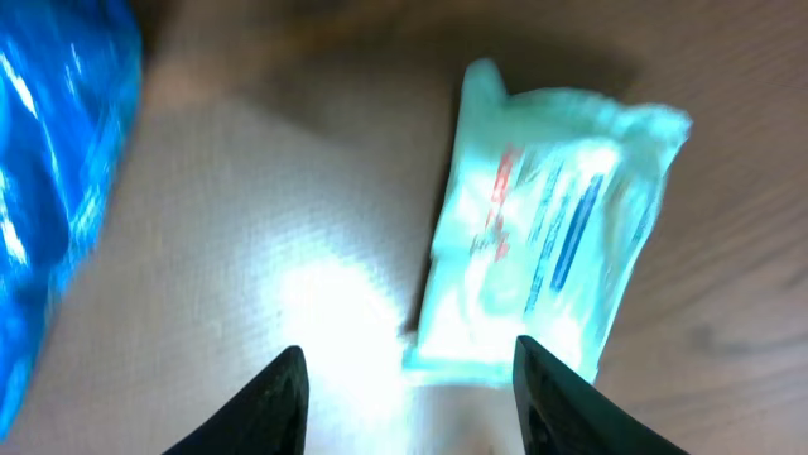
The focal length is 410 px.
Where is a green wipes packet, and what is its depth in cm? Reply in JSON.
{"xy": [562, 158], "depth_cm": 14.7}
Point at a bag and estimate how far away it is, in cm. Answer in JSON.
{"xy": [68, 38], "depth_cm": 11.1}
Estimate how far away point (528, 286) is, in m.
0.17
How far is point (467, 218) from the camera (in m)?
0.16
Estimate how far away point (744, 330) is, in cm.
21.7
